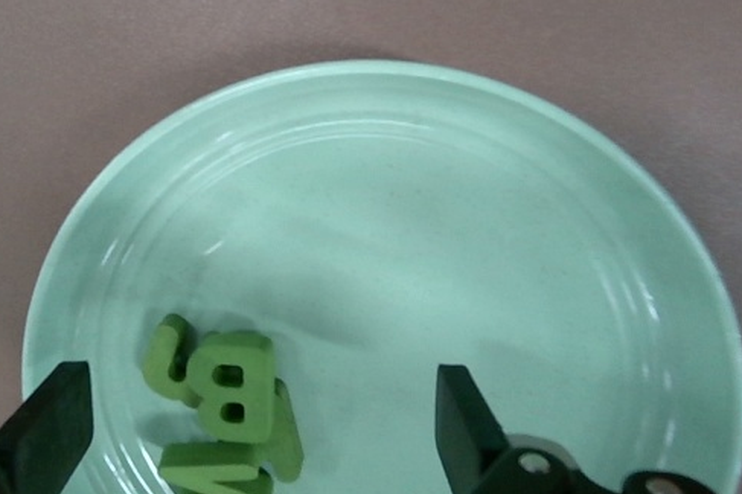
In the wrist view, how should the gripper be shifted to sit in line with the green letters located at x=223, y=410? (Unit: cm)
1.3 centimeters to the left and 1.1 centimeters down, roughly.
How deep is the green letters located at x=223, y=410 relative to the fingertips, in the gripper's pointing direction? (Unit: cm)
The green letters located at x=223, y=410: 1.3 centimeters.
